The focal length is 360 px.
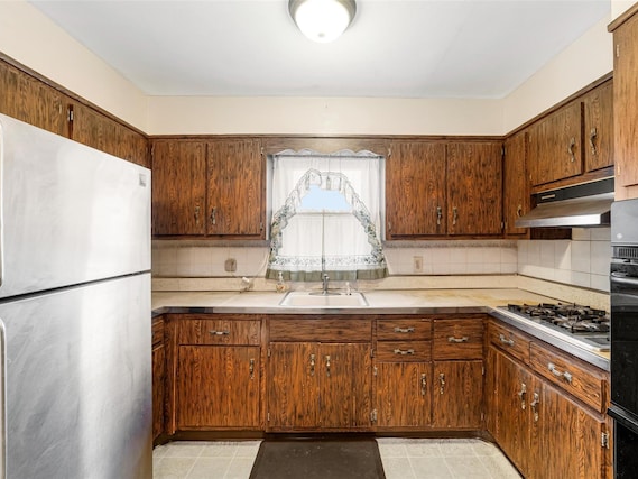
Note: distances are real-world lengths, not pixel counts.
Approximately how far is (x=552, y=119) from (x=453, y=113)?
810mm

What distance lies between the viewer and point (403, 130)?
111 inches

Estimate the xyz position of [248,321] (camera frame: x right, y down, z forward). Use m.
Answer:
(-0.46, 0.53, 2.31)

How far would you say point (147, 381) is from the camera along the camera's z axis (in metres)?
1.58

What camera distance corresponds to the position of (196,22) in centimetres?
188

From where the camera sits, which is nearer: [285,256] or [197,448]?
[197,448]

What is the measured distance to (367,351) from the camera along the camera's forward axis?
2.28 metres

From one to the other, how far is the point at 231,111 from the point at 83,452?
2366 mm

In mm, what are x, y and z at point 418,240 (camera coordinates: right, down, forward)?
(783, 9, 2785)

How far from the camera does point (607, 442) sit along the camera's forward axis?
1.33 meters

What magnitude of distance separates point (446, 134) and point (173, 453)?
9.70ft

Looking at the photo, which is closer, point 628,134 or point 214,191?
point 628,134

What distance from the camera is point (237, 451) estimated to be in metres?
2.24

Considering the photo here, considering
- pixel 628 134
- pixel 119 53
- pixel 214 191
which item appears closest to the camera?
pixel 628 134

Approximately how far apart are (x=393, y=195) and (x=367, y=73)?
88 cm

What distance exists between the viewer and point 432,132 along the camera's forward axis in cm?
281

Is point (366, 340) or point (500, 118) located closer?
point (366, 340)

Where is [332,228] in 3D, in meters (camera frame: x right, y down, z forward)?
(0.11, -0.09, 2.91)

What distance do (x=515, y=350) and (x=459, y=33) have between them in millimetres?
1780

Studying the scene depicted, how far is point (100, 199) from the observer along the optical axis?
1235mm

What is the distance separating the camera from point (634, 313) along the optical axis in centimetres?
117

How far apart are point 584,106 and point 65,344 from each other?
2.54 m

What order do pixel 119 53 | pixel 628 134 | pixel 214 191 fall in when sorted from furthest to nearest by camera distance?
1. pixel 214 191
2. pixel 119 53
3. pixel 628 134
